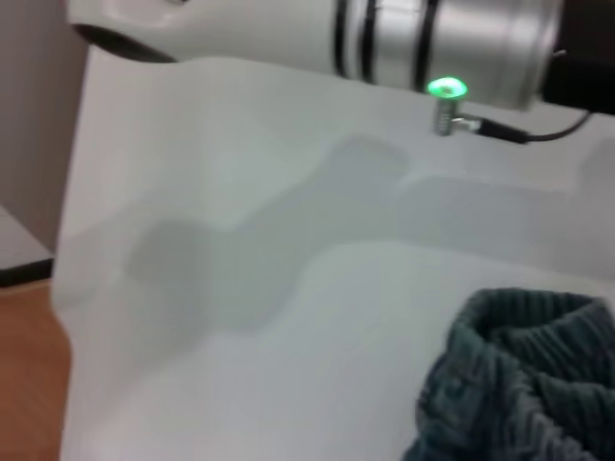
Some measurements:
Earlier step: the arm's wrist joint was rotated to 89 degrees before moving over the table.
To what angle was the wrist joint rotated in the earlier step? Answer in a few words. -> 89 degrees
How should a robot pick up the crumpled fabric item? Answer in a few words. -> Gently pinch a raised fold
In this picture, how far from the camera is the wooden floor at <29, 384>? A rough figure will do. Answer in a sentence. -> The photo places the wooden floor at <29, 384> at a depth of 51 in.
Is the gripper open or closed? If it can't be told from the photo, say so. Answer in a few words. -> Can't tell; fingers not visible
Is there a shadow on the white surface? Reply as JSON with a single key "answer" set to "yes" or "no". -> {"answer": "yes"}
